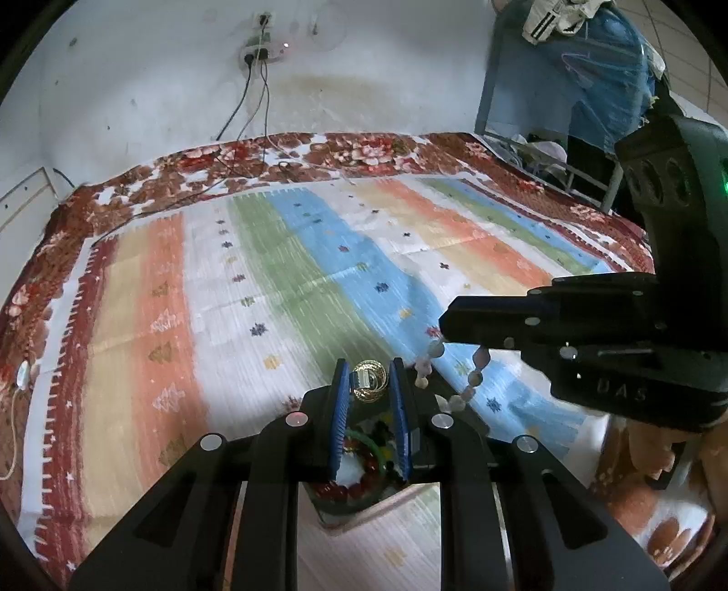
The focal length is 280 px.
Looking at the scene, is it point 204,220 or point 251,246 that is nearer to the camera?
point 251,246

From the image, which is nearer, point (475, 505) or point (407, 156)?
point (475, 505)

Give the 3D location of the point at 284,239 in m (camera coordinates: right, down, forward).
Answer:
(-0.159, -0.116, 0.506)

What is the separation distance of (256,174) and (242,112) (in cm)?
34.7

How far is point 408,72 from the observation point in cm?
97.2

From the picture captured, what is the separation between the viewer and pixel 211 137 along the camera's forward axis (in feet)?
2.695

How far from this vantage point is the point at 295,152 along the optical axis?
0.901 meters

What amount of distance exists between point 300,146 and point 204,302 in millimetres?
808

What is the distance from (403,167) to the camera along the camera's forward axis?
3.273 feet

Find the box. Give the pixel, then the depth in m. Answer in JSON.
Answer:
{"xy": [355, 482], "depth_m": 0.203}

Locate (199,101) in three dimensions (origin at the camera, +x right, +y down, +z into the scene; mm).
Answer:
(-633, -743, 699)

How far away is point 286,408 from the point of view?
25.8 centimetres

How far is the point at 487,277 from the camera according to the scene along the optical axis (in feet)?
1.577

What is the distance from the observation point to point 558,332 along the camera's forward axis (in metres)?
0.090

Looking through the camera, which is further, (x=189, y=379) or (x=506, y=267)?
(x=506, y=267)

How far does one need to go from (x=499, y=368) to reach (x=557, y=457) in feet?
0.461

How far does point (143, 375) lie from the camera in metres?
0.245

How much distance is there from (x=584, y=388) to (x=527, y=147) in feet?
5.521
